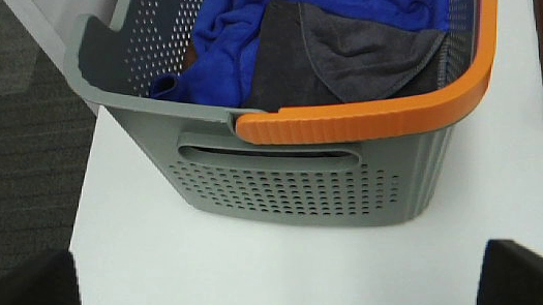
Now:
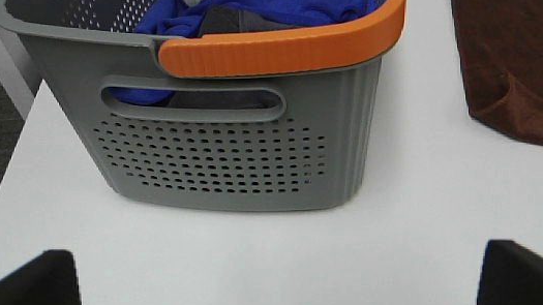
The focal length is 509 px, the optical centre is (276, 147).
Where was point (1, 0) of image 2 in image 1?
[74, 59]
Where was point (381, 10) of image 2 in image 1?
[465, 79]
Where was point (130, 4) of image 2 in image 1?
[187, 1]
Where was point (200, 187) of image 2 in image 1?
[271, 209]
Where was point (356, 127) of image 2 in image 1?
[432, 165]
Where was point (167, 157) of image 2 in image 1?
[239, 188]
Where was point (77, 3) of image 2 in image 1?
[139, 26]
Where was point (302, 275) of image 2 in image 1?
[374, 293]
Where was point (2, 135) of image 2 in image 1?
[61, 82]
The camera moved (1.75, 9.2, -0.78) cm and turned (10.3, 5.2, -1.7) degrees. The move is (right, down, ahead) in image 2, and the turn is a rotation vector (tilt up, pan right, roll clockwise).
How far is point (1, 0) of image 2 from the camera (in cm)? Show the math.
In image 1: (74, 59)
Lens distortion: small
Corrected for the turn = (74, 59) rotated by (-10.3, -5.2, 1.7) degrees = (24, 143)
Parallax in y = 143 − 0 = 143 px
Pixels from centre = 143 − 147 = -4 px
Depth = (focal length × move down − pixels from centre × move ahead) / parallax = (509 × 9.2 − (-4) × (-0.78)) / 143 = (4682.8 − 3.12) / 143 = 4679.68 / 143 = 32.7 cm
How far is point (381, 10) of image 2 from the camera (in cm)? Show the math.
In image 1: (465, 79)
Lens distortion: small
Corrected for the turn = (465, 79) rotated by (-10.3, -5.2, 1.7) degrees = (413, 176)
Parallax in y = 176 − 10 = 166 px
Pixels from centre = 176 − 147 = 29 px
Depth = (focal length × move down − pixels from centre × move ahead) / parallax = (509 × 9.2 − 29 × (-0.78)) / 166 = (4682.8 − (-22.62)) / 166 = 4705.42 / 166 = 28.3 cm
